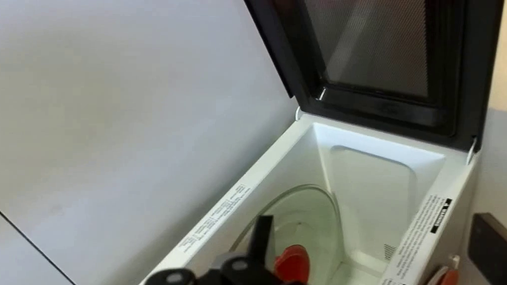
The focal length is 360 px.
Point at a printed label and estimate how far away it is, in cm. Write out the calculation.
Location: (220, 212)
Edge pixels: (182, 251), (246, 185)
Apparent size = √((246 - 182)² + (251 - 185)²) = 92 px
Real size ≈ 11.9 cm
Depth = focal length · real size / apparent size = 360 · 11.9 / 92 = 46.6 cm
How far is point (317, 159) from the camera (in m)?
0.623
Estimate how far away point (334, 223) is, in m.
0.714
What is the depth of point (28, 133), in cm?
30.6
